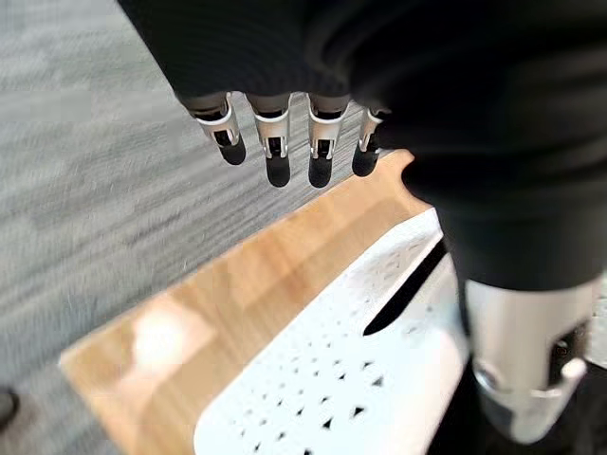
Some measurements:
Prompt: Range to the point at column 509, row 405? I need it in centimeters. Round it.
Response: The camera is 7 centimeters from the point at column 509, row 405.

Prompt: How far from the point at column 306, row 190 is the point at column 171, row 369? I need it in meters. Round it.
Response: Looks like 0.61 meters.

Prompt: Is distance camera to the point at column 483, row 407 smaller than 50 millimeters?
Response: Nope

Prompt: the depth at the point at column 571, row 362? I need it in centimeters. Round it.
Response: The depth is 6 centimeters.

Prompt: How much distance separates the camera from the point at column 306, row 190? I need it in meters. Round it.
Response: About 0.73 meters from the camera.

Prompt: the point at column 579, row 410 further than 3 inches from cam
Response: Yep

